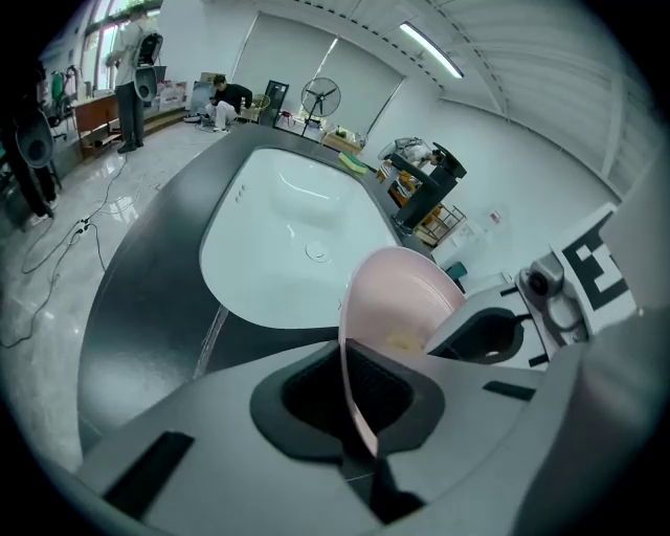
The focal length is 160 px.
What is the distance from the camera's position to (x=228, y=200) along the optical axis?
0.591 feet

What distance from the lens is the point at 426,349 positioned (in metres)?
0.114

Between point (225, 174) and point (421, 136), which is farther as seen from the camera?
point (421, 136)

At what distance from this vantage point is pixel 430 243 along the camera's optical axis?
257.9 cm

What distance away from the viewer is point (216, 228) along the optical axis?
14.5 cm

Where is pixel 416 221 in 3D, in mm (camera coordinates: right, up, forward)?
(174, 96, 315)

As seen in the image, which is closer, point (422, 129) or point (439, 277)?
point (439, 277)

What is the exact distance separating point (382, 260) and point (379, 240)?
0.576 feet

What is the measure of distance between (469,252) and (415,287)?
2.707m

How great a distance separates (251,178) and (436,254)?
106.52 inches

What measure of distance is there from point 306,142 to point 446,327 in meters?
0.591

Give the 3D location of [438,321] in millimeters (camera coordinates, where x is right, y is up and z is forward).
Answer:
(134, -75, 179)

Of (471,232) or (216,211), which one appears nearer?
(216,211)

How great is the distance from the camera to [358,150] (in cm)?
343.8

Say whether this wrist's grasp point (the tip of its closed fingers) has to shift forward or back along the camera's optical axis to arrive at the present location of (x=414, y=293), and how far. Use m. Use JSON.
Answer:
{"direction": "forward", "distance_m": 0.069}

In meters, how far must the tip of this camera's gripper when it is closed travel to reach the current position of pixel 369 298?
0.057

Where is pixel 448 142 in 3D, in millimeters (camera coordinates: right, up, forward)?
(2400, 2618, 2415)

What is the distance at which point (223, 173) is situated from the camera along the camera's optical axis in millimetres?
184

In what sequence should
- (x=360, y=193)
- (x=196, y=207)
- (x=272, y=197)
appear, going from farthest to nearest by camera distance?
1. (x=360, y=193)
2. (x=272, y=197)
3. (x=196, y=207)

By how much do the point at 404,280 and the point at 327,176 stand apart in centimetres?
36.6

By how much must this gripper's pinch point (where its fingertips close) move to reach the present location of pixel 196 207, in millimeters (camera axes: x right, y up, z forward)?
(-161, 116, 22)

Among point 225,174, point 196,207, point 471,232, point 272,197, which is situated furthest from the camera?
point 471,232

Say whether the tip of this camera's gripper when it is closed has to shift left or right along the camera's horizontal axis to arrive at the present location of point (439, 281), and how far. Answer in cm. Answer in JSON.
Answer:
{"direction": "right", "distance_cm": 13.5}

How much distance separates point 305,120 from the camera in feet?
9.299

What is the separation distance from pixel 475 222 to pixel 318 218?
252.3 centimetres

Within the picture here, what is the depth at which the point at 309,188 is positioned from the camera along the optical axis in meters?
0.396

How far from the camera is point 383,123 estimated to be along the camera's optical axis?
3.067m
